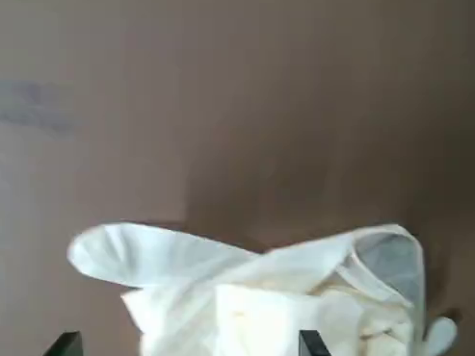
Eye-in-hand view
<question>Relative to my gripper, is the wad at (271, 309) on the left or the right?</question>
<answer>Right.</answer>
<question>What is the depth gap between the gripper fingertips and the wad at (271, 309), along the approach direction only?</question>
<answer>Roughly 0.6 inches.</answer>
